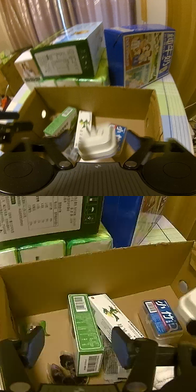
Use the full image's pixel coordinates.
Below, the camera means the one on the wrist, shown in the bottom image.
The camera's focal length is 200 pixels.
Input: Find the depth of the surface at (185,261).
Output: 35.7 centimetres.
Input: If I drew a straight line from the open brown cardboard box at (84,270) to the large green printed carton at (36,203), how long would it be?
Output: 11.9 centimetres.
Input: Is the surface at (89,363) more in the foreground than the open brown cardboard box at (84,270)?
Output: Yes.
Input: i need the depth for the large green printed carton at (36,203)
Output: 25.0 centimetres.
Input: Who is nearer to the camera, the surface at (130,314) or the surface at (91,374)?
Output: The surface at (91,374).
Input: Tell me: the surface at (176,205) or the barcode at (90,364), which is nearer the camera?
Output: The barcode at (90,364).
Input: Distance of the surface at (176,205) relative to the surface at (89,363)?
Output: 66.4 centimetres.
